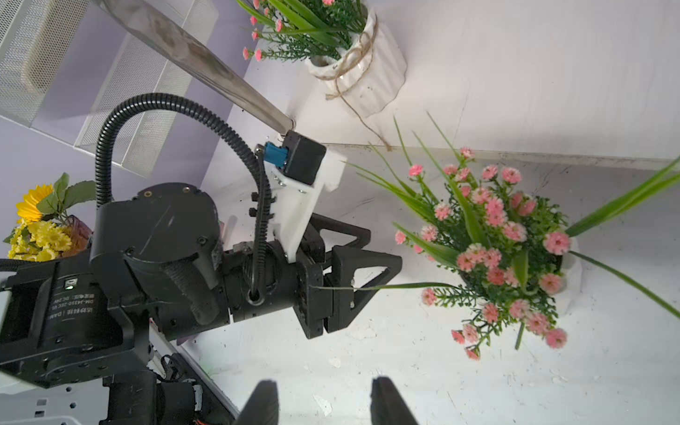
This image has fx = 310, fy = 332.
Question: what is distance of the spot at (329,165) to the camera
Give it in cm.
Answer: 23.6 cm

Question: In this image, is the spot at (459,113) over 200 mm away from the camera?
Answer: yes

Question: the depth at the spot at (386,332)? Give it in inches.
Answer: 13.9 in

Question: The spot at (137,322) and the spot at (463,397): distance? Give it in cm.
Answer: 28.0 cm

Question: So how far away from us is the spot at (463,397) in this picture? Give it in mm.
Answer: 295 mm

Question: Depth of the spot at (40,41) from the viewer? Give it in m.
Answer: 0.401 m

